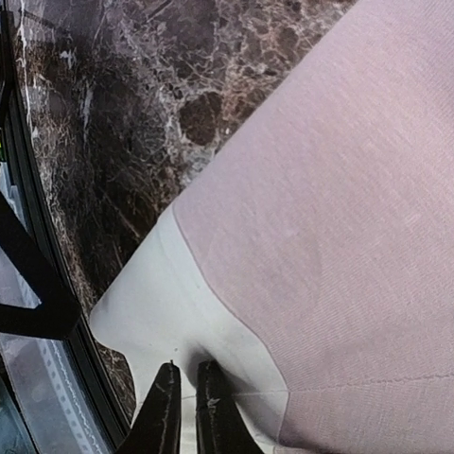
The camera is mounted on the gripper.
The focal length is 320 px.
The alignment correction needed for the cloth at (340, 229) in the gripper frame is three centimetres to the right and six centimetres up.
